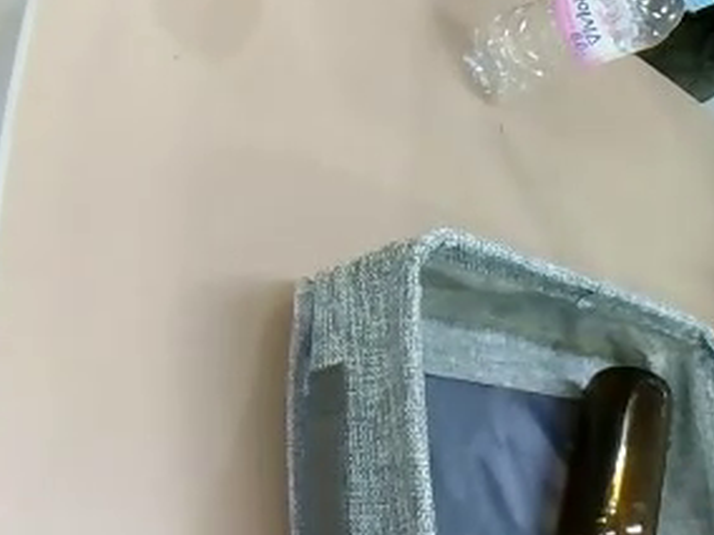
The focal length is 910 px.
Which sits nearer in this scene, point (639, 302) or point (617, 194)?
point (639, 302)

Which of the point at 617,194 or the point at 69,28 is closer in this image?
the point at 69,28

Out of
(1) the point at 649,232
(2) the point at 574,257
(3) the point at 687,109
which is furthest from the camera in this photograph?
(3) the point at 687,109

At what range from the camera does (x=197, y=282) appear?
0.396 m

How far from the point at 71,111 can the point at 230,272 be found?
10.1 cm

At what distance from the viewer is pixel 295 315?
40.6cm

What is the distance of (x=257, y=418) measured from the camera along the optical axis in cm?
39.2

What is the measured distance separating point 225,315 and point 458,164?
210mm

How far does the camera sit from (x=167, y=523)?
345 mm

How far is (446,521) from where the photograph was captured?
1.418 ft

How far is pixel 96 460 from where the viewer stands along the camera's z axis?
33.6cm

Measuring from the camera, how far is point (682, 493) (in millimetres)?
523

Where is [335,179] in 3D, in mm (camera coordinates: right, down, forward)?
(-12, -46, 474)

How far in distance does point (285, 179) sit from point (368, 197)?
54 millimetres

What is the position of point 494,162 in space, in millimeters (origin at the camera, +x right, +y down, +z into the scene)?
(86, -68, 576)

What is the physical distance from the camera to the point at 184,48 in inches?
17.10

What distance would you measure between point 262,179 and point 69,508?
0.616 feet

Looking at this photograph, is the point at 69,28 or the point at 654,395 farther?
the point at 654,395

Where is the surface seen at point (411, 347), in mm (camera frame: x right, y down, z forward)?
(20, 30, 341)

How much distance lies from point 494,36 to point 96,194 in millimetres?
302

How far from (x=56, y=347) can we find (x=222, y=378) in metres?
0.077

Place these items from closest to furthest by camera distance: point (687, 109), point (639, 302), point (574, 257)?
1. point (639, 302)
2. point (574, 257)
3. point (687, 109)

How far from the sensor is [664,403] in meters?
0.489
